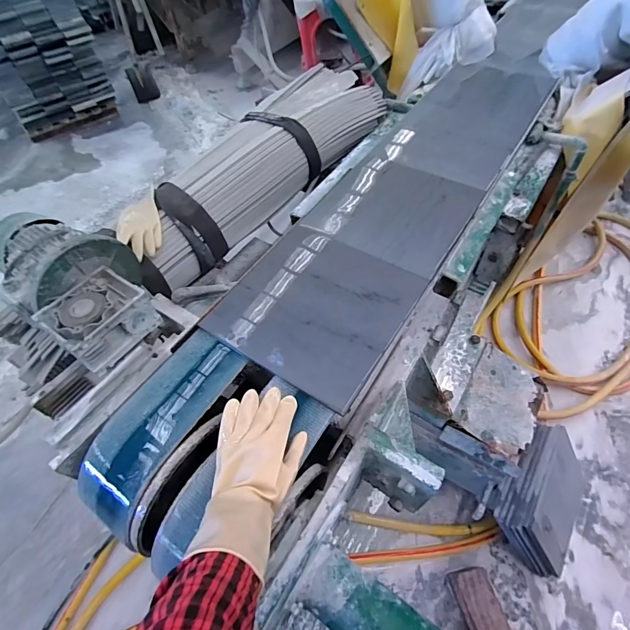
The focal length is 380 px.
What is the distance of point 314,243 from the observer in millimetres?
724

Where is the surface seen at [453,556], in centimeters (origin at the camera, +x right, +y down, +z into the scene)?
(38.7, 67.8, 105.2)

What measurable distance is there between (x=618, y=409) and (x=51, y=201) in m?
2.464

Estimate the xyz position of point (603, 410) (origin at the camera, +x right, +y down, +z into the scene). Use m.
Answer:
(0.965, 0.319, 1.254)

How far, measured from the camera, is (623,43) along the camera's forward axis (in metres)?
0.950

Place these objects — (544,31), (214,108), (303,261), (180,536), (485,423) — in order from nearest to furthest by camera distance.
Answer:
(180,536) < (303,261) < (485,423) < (544,31) < (214,108)

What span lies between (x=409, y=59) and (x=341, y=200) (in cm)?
68.2

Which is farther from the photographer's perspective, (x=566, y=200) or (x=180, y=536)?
(x=566, y=200)

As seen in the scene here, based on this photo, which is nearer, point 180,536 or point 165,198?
point 180,536

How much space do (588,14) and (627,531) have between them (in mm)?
1387

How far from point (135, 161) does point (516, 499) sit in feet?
7.094

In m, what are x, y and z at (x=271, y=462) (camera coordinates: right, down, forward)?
(-0.056, 0.190, 0.484)

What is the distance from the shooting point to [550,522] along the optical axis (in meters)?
0.959

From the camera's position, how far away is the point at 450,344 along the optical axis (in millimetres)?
984

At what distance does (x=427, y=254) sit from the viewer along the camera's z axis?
2.360ft

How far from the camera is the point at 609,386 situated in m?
1.274

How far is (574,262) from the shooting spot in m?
1.572

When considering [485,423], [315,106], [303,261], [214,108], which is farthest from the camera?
[214,108]

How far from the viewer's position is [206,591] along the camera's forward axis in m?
0.285

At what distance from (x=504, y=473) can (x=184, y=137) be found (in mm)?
2126

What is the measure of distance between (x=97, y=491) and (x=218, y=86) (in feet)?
7.897

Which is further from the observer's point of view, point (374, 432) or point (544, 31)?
point (544, 31)

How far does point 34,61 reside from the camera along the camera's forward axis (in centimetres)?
179.1
